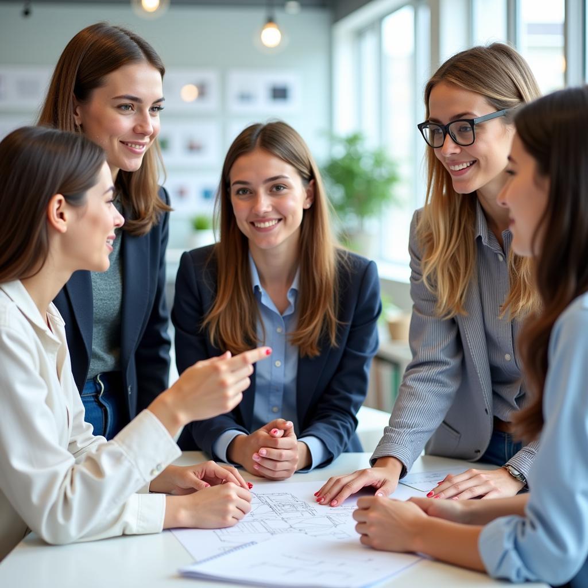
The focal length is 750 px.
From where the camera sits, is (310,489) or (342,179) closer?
(310,489)

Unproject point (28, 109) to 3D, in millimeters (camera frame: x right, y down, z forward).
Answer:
(-2667, -1852, 7559)

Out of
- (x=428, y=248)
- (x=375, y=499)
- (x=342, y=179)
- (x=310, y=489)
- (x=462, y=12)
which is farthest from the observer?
(x=342, y=179)

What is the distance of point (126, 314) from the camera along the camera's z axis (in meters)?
2.17

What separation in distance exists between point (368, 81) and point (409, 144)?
1372 millimetres

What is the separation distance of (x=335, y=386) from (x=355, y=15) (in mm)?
5667

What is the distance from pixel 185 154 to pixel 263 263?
5.72 meters

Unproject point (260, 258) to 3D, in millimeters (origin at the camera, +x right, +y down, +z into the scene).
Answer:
(-104, -109, 2322)

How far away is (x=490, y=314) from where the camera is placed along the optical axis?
1904 mm

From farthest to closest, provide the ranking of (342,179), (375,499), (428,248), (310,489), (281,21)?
(281,21), (342,179), (428,248), (310,489), (375,499)

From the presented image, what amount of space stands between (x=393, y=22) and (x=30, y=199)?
6.02 meters

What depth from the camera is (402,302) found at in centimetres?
590

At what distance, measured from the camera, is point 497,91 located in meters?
1.83

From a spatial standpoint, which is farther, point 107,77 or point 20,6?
point 20,6

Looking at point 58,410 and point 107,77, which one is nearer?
point 58,410

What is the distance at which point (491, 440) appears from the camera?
1.93 m

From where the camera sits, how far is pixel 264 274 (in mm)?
2324

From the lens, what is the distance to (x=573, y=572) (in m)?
1.13

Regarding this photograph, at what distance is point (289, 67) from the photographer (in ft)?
25.7

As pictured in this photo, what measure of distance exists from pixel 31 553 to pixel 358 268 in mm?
1289

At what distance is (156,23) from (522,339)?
23.2 ft

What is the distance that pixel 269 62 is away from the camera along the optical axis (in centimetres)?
778

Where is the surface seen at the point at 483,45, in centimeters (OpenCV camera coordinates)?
(51, -67, 202)
